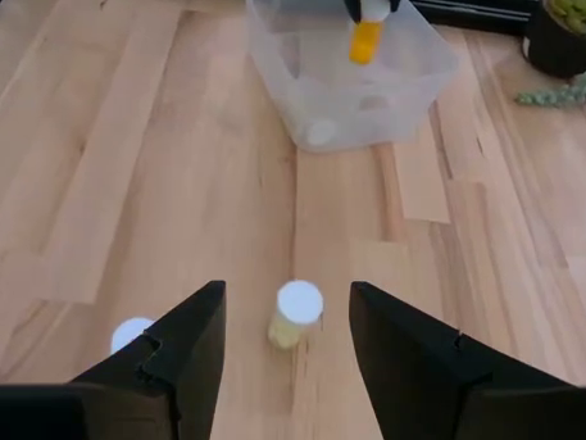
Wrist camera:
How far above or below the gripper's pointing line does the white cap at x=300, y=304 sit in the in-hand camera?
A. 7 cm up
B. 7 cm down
B. 7 cm down
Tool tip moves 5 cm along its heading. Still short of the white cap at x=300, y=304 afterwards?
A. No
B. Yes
B. Yes
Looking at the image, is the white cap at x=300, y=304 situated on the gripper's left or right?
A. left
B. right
B. right
